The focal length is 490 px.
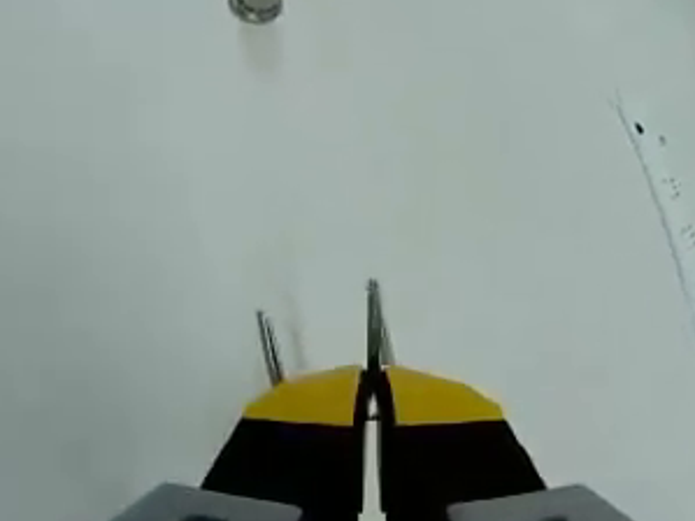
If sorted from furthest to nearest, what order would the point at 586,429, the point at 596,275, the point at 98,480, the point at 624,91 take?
the point at 624,91
the point at 596,275
the point at 586,429
the point at 98,480

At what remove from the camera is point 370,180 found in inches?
8.53

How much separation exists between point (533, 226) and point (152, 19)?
21.8 cm

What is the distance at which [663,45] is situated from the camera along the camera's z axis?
0.408 m

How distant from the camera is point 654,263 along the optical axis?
29.4cm

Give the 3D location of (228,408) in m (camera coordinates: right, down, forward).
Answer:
(-0.042, 0.055, 0.170)

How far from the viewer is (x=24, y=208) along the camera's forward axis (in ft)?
0.503

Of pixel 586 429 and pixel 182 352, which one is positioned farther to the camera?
pixel 586 429

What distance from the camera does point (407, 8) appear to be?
25.5 centimetres

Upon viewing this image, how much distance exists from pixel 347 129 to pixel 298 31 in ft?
0.185

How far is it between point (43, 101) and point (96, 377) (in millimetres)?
109

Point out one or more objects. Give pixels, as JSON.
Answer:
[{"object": "cotter pin", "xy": [373, 317]}]

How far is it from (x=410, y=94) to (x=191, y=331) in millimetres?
156

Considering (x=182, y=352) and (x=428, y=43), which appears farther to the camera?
(x=428, y=43)

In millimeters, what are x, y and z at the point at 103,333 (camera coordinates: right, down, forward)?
(-84, 29, 158)

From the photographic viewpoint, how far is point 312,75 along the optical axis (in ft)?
0.713

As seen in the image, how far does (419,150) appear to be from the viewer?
23.2 centimetres

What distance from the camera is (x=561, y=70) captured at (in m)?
0.303
